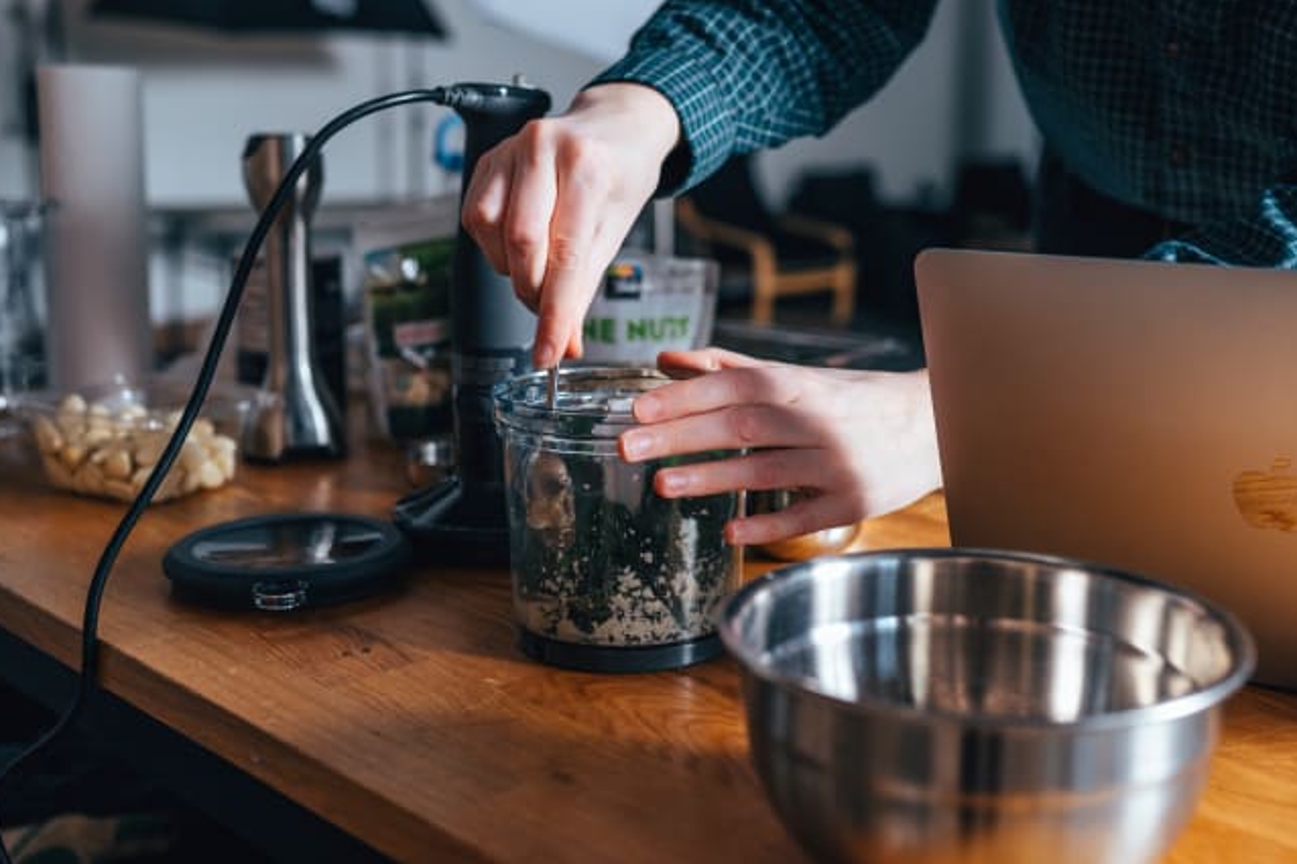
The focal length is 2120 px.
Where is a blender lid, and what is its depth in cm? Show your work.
Position in the image: (287, 562)
Edges: (165, 570), (409, 551)
Size in pixels = sqrt((409 - 165)**2 + (570 - 551)**2) = 245 px
Actual size ~ 11.9 cm
Distance from the camera = focal length * actual size / size in pixels = 2120 * 11.9 / 245 = 103.0 cm
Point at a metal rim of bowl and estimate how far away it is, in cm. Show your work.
Position in the image: (978, 718)
Edges: (718, 616), (1251, 665)
Size in pixels = sqrt((1251 - 718)**2 + (665 - 616)**2) = 535 px
Actual size ~ 18.5 cm
Distance from the camera = focal length * actual size / size in pixels = 2120 * 18.5 / 535 = 73.3 cm
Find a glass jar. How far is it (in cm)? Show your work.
Position in the image: (604, 529)
Edges: (543, 375), (661, 667)
Size in pixels = sqrt((661 - 543)**2 + (667 - 375)**2) = 315 px
Actual size ~ 14.0 cm
Distance from the camera = focal length * actual size / size in pixels = 2120 * 14.0 / 315 = 94.2 cm
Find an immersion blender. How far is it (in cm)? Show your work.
Position in the image: (478, 362)
Edges: (458, 562), (503, 86)
Size in pixels = sqrt((503 - 458)**2 + (562 - 86)**2) = 478 px
Actual size ~ 24.8 cm
Distance from the camera = focal length * actual size / size in pixels = 2120 * 24.8 / 478 = 110.0 cm
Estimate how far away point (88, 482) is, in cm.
119.3
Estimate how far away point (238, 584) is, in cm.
100.2
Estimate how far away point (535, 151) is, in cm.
100.5
